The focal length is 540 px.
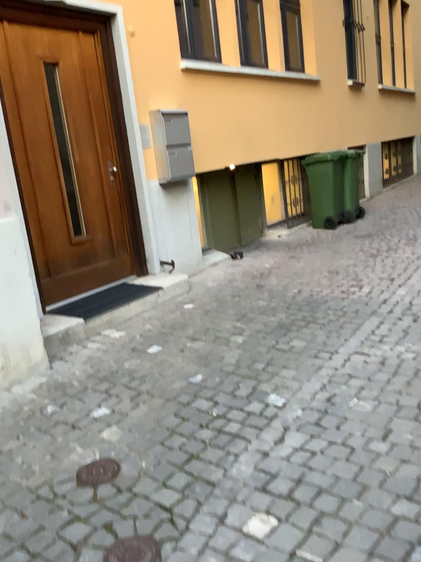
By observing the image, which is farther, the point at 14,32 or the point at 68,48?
the point at 68,48

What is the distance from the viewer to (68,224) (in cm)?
447

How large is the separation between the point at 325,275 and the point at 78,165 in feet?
7.88

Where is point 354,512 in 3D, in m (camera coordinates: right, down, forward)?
(0.51, 0.82, 1.93)

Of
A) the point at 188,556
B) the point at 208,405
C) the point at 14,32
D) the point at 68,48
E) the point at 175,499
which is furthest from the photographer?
the point at 68,48

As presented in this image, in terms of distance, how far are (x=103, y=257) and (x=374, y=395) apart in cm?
285

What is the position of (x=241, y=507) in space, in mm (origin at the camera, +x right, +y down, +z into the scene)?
(117, 846, 2037)

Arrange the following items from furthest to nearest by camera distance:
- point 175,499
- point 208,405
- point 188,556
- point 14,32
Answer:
1. point 14,32
2. point 208,405
3. point 175,499
4. point 188,556

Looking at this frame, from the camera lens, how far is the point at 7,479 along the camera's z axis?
2.32 meters

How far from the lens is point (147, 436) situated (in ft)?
8.46

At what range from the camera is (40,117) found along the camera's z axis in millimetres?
4192

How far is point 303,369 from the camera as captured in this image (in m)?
3.16

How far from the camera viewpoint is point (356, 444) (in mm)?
2349

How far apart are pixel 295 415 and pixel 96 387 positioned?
115cm

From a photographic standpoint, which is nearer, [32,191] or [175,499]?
[175,499]

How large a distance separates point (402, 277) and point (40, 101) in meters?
3.35

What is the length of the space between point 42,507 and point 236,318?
2.19m

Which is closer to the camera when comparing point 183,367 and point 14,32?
point 183,367

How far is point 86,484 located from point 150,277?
286 centimetres

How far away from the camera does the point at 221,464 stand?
2323 mm

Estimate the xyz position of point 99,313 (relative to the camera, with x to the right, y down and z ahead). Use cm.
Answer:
(-87, 25, 422)

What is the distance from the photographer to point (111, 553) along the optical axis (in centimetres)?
187

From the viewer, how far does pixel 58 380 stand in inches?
127
